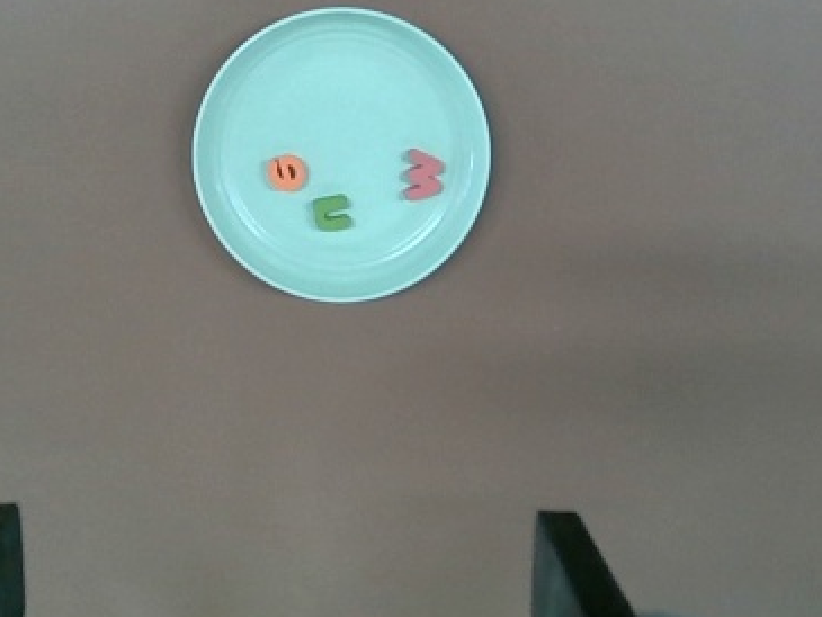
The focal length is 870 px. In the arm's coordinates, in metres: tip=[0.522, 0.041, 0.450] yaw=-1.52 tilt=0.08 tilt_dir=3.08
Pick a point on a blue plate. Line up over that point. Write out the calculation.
Blue plate: pixel (341, 140)
Spot straight below the gripper: (326, 174)
Gap right in the image ≈ 0.010 m
Gap up in the image ≈ 0.024 m
Image right, in the arm's axes = (cos(yaw), sin(yaw)) = (cos(-1.52), sin(-1.52)) = (0.051, -0.999)
Image up, in the arm's axes = (-sin(yaw), cos(yaw)) = (0.999, 0.051)
Move = gap right · image right + gap up · image up = 0.010 · (0.051, -0.999) + 0.024 · (0.999, 0.051) = (0.024, -0.009) m
Target = tip + move = (0.522, 0.041) + (0.024, -0.009) = (0.546, 0.032) m
Distance to move = √(0.024² + (-0.009)²) = 0.026 m
Already lined up (within 0.02 m)? 0.026 ≥ 0.02, so no
